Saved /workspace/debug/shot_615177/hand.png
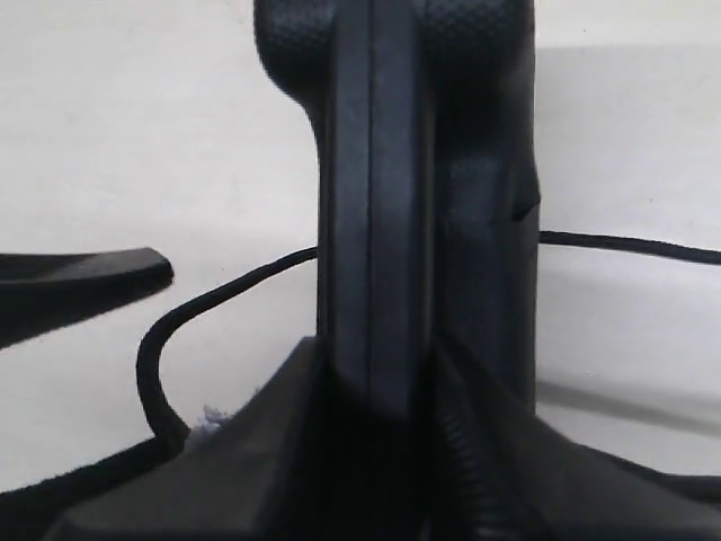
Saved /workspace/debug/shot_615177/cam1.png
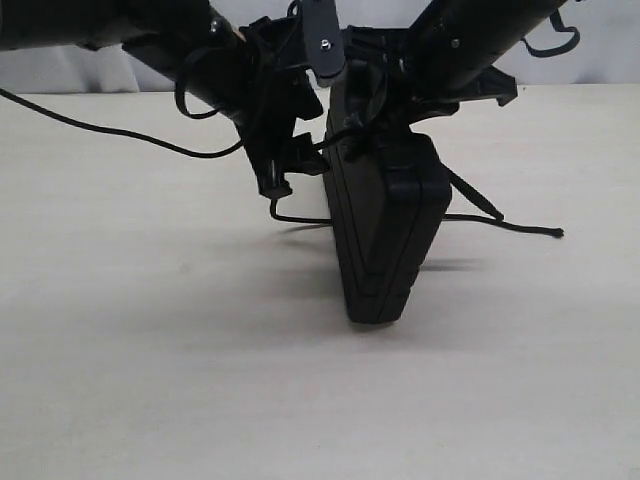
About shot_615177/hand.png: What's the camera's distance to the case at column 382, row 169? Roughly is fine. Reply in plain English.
In camera coordinates, the case at column 382, row 169 has a depth of 104 millimeters.
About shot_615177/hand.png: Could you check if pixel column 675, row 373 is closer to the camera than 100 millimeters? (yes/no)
no
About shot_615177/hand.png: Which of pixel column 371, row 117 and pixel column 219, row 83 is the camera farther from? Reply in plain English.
As for pixel column 371, row 117 and pixel column 219, row 83, the farther away is pixel column 219, row 83.
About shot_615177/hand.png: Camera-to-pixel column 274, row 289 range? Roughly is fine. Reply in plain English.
The estimated depth of pixel column 274, row 289 from the camera is 352 millimeters.
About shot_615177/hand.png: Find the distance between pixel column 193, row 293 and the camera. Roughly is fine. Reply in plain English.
Seen from the camera, pixel column 193, row 293 lies at a depth of 373 millimeters.
